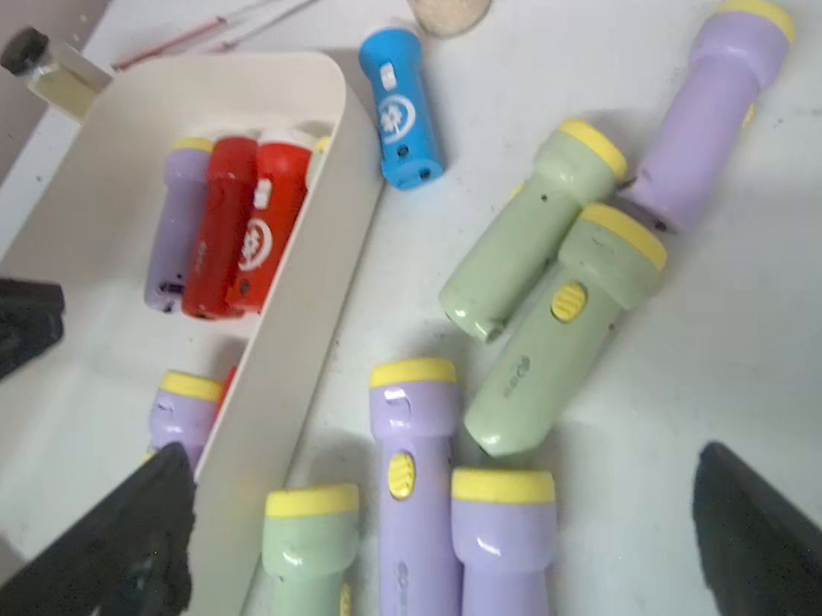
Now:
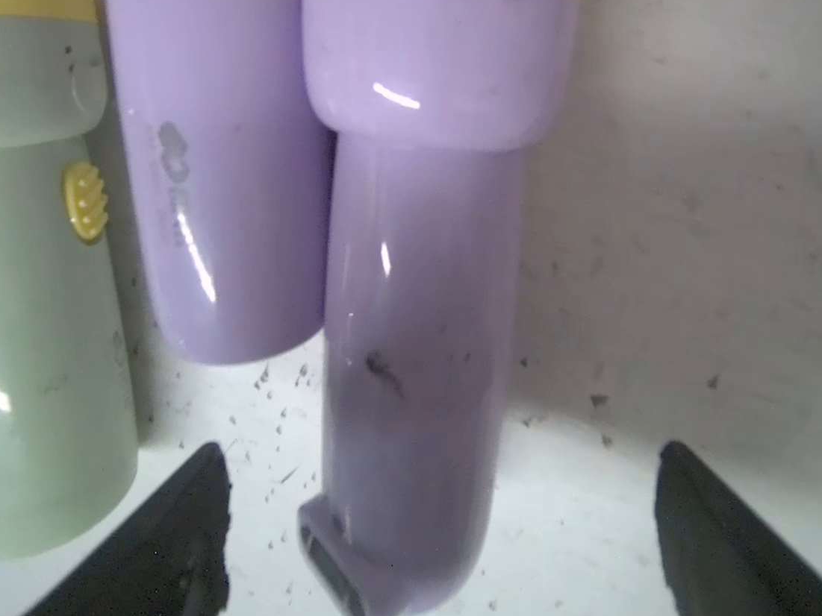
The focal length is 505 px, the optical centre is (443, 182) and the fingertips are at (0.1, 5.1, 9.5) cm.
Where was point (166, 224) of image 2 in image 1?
[396, 611]
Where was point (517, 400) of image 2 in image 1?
out of view
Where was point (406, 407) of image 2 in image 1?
out of view
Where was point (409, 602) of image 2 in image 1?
out of view
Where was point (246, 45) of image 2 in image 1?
[431, 526]
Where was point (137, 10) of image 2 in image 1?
[394, 514]
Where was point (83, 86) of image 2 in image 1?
[354, 542]
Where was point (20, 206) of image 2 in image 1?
[325, 606]
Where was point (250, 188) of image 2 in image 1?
[431, 592]
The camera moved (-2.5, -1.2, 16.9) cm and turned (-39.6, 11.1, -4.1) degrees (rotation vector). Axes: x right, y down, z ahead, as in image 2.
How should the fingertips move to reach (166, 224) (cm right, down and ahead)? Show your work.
In image 1: (396, 611)
Lens distortion: small
Corrected for the turn = (396, 611) rotated by (39.6, -11.1, 4.1) degrees = (301, 187)
Disparity in x = 301 − 166 = 135 px
Pixels from centre = 301 − 443 = -142 px
Depth = (focal length × move right − pixels from centre × move ahead) / disparity = (505 × (-2.5) − (-142) × 16.9) / 135 = (-1262.5 − (-2399.8)) / 135 = 1137.3 / 135 = 8.4 cm
Right of the camera = (x − centre x) × depth / focal length = (166 − 443) × 8.4 / 505 = -4.6 cm
Down from the camera = (y − centre y) × depth / focal length = (224 − 182) × 8.4 / 505 = 0.7 cm
Offset = (right, down, depth) − fingertips = (-4.6, 0.7, 8.4) − (0.1, 5.1, 9.5) = (-4.7, -4.4, -1.1) cm
Between the fingers? no
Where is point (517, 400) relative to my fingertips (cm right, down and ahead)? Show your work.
In image 1: out of view, so can't triangulate
Depth ≈ 12.2 cm
Right of the camera ≈ 1.8 cm
Down from the camera ≈ 4.9 cm
Offset = (right, down, depth) − fingertips = (1.8, 4.9, 12.2) − (0.1, 5.1, 9.5) = (1.7, -0.2, 2.7) cm
Between the fingers? no
